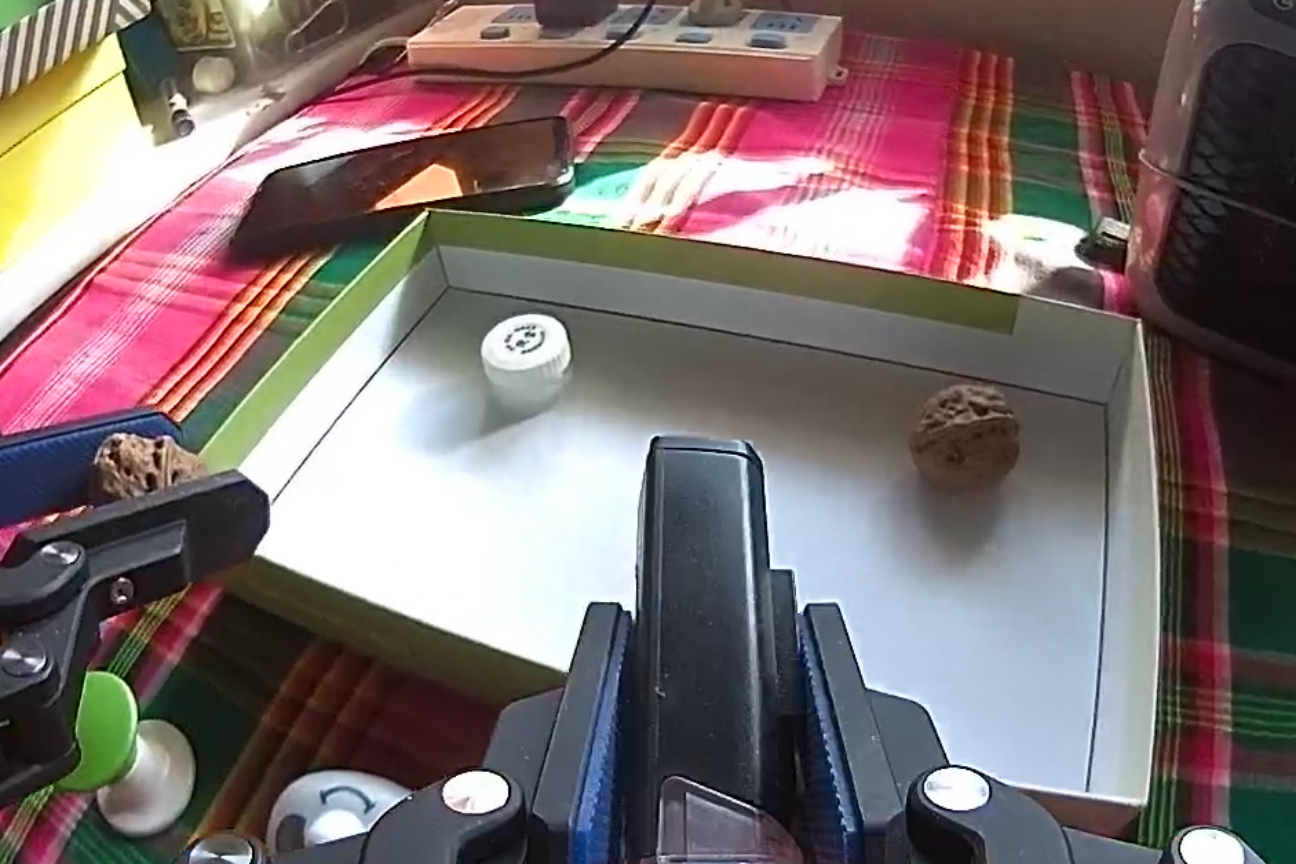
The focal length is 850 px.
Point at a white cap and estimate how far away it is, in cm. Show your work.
Location: (529, 353)
Endpoints: (488, 376), (570, 349)
Span in pixels = sqrt((570 - 488)^2 + (376 - 349)^2) = 86 px
True span ≈ 2.6 cm
Depth = focal length * true span / span in pixels = 850 * 2.6 / 86 = 25.7 cm
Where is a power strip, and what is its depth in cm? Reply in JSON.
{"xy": [774, 54], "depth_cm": 40.4}
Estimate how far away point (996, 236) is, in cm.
31.6
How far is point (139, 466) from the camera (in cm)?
13.6
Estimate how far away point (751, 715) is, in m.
0.098
